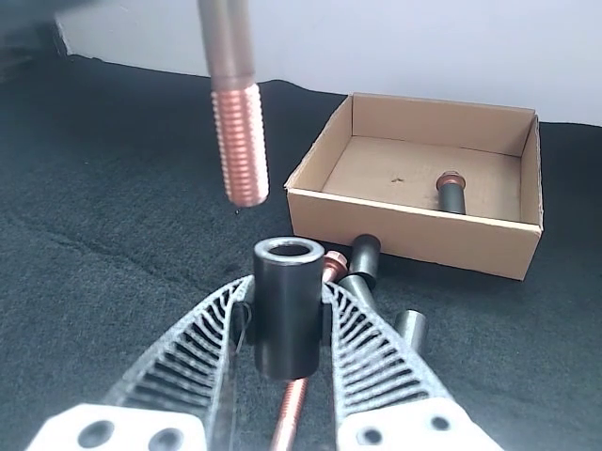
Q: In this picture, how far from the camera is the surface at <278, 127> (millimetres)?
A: 441
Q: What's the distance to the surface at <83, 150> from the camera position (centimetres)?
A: 44.9
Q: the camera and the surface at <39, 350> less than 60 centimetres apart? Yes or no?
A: Yes.
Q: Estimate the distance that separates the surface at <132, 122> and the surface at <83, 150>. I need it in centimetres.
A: 6.5
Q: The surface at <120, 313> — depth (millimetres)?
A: 276
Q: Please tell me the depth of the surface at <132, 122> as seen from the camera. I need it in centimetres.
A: 48.7
